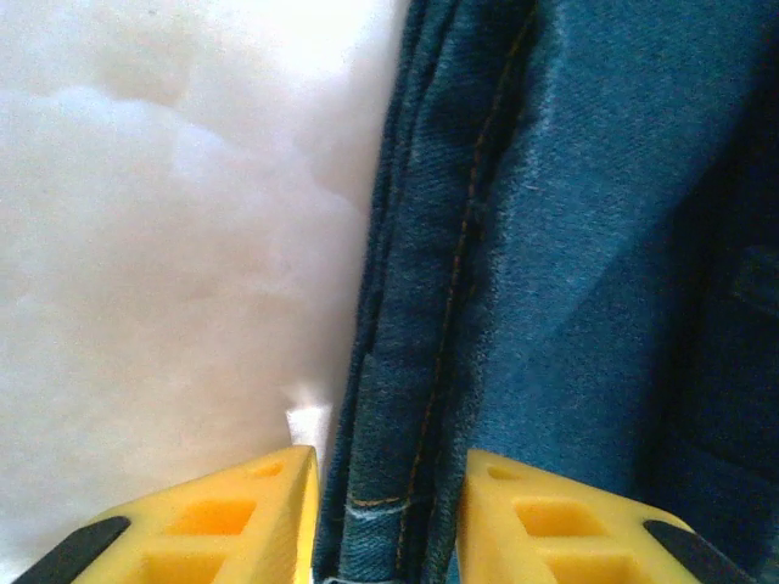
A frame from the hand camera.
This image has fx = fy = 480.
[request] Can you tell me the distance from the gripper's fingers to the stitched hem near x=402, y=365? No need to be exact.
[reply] 1 in
